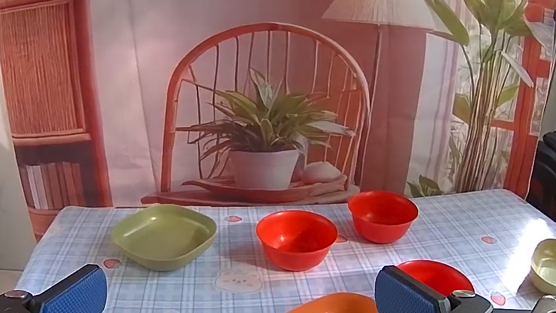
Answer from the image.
**Question:** State whether the green plate @ 163,236 lies to the right or left of the red bowl @ 298,239 as seen in the image.
**Answer:** left

**Question:** In terms of width, is the red bowl @ 298,239 larger than 2 inches? Answer yes or no.
**Answer:** yes

